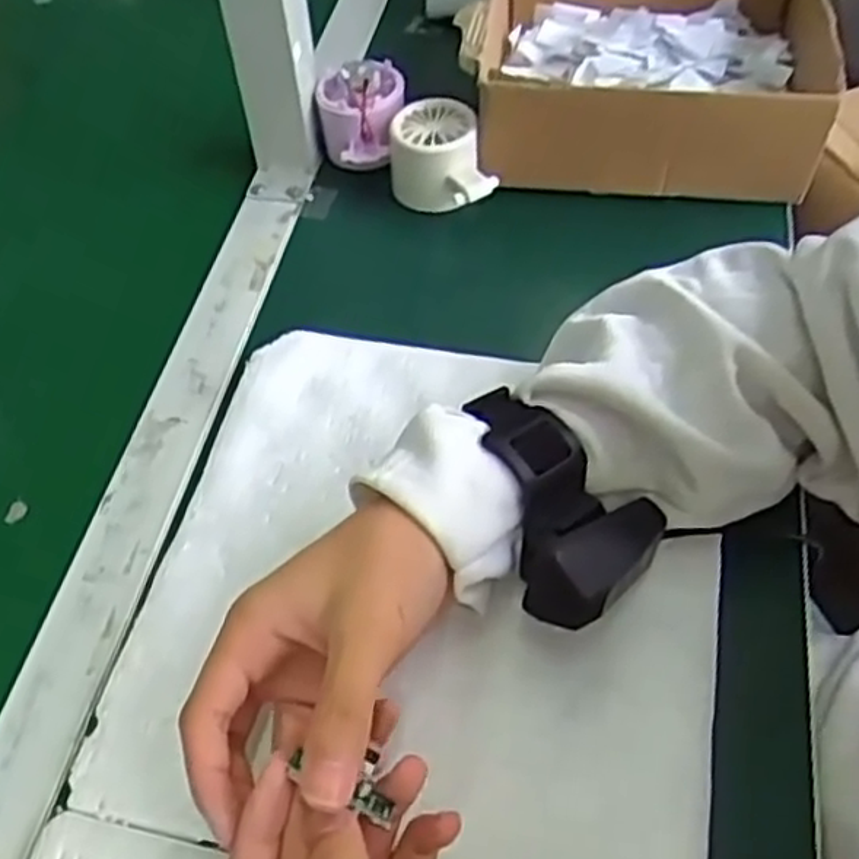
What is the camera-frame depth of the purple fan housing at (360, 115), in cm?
59.1
